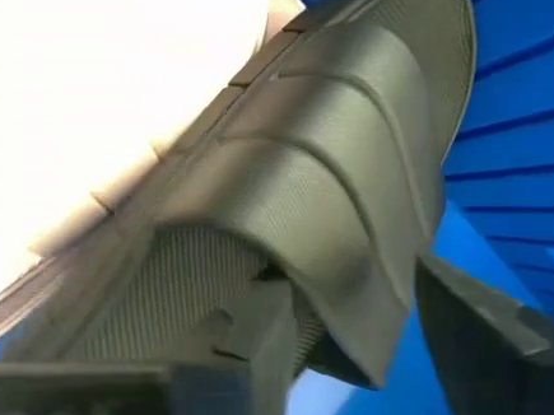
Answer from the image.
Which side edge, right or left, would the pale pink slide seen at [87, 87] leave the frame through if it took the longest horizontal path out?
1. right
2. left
1
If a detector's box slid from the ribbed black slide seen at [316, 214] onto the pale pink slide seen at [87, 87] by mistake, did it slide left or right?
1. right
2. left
2
